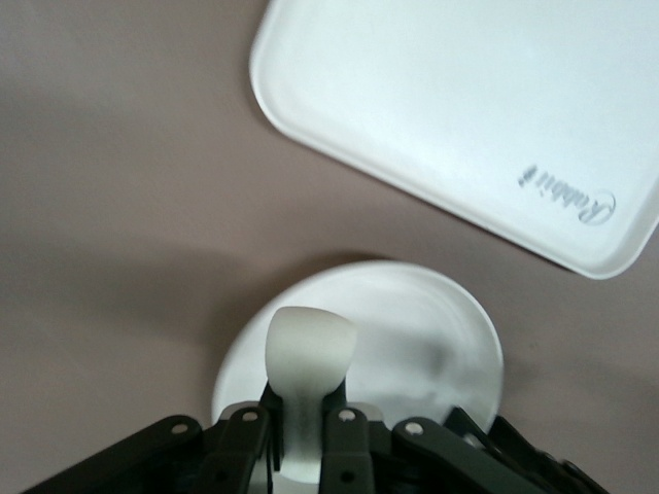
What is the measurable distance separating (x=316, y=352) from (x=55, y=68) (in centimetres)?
19.4

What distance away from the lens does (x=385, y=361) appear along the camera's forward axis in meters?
0.284

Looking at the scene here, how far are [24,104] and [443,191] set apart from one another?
0.237 metres

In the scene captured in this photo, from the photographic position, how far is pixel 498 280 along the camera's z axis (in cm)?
28.9

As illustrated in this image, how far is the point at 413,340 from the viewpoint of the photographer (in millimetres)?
284

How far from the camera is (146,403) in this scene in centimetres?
25.4

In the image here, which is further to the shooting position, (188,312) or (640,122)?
(640,122)

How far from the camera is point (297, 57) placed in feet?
0.708

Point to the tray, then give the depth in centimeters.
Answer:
[443,114], 24.5 centimeters

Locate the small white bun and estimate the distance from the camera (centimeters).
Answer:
[310, 345], 12.9 centimeters

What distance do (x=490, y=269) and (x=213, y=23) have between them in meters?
0.233

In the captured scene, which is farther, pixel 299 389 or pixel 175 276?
pixel 175 276

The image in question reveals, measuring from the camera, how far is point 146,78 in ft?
0.679

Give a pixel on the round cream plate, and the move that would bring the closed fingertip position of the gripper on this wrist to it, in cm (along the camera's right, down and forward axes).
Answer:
[432,341], offset (8.3, 0.2, 12.3)

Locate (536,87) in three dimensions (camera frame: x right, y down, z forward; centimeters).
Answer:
(13.2, -10.6, 25.6)

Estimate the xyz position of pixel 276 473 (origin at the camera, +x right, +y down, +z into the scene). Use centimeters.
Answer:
(-2.7, 10.7, 19.0)

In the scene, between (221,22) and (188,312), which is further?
(188,312)

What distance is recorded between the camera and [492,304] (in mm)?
294

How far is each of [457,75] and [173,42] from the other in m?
0.162

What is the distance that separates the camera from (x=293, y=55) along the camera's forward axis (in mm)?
215
